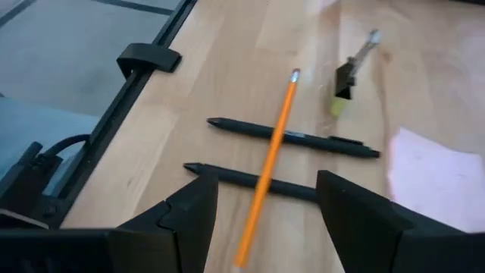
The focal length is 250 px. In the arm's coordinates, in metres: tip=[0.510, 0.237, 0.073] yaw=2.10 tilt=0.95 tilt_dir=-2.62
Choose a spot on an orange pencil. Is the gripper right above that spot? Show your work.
Orange pencil: at (270, 167)
Going straight down, the gripper lands at: (258, 219)
Gap right in the image ≈ 0.010 m
Gap up in the image ≈ 0.038 m
Image right, in the arm's axes = (cos(yaw), sin(yaw)) = (cos(2.10), sin(2.10)) = (-0.505, 0.863)
Image up, in the arm's axes = (-sin(yaw), cos(yaw)) = (-0.863, -0.505)
Move = gap right · image right + gap up · image up = 0.010 · (-0.505, 0.863) + 0.038 · (-0.863, -0.505) = (-0.038, -0.011) m
Goal = tip + move = (0.510, 0.237) + (-0.038, -0.011) = (0.472, 0.226) m
Length of the move = √((-0.038)² + (-0.011)²) = 0.040 m
Lined up (within 0.02 m)? 0.040 ≥ 0.02, so no
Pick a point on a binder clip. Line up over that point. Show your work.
Binder clip: at (348, 76)
Going straight down, the gripper lands at: (258, 219)
Gap right in the image ≈ 0.077 m
Gap up in the image ≈ 0.110 m
Image right, in the arm's axes = (cos(yaw), sin(yaw)) = (cos(2.10), sin(2.10)) = (-0.505, 0.863)
Image up, in the arm's axes = (-sin(yaw), cos(yaw)) = (-0.863, -0.505)
Move = gap right · image right + gap up · image up = 0.077 · (-0.505, 0.863) + 0.110 · (-0.863, -0.505) = (-0.134, 0.011) m
Goal = tip + move = (0.510, 0.237) + (-0.134, 0.011) = (0.376, 0.248) m
Length of the move = √((-0.134)² + 0.011²) = 0.134 m
Lined up before moving (within 0.02 m)? 0.134 ≥ 0.02, so no
